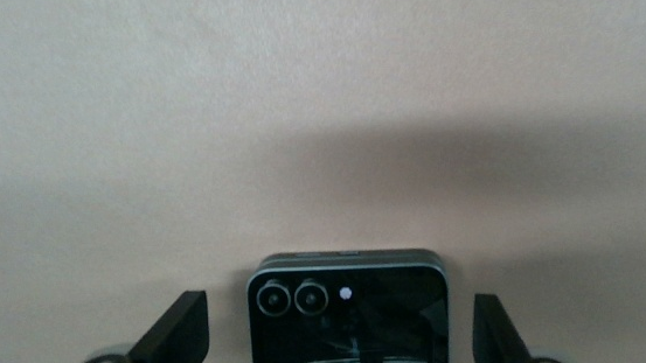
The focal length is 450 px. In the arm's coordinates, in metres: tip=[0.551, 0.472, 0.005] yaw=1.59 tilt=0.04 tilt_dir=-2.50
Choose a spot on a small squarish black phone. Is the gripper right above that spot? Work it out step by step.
Small squarish black phone: at (347, 335)
Spot straight below the gripper: (344, 305)
Error right in the picture ≈ 0.001 m
Error up in the picture ≈ -0.009 m
Picture right, in the arm's axes = (cos(yaw), sin(yaw)) = (cos(1.59), sin(1.59)) = (-0.019, 1.000)
Picture up, in the arm's axes = (-sin(yaw), cos(yaw)) = (-1.000, -0.019)
Move = error right × picture right + error up × picture up = 0.001 × (-0.019, 1.000) + (-0.009) × (-1.000, -0.019) = (0.009, 0.001) m
Goal = tip + move = (0.551, 0.472) + (0.009, 0.001) = (0.560, 0.473) m
Length of the move = √(0.009² + 0.001²) = 0.009 m
Lined up (within 0.02 m)? 0.009 < 0.02, so yes
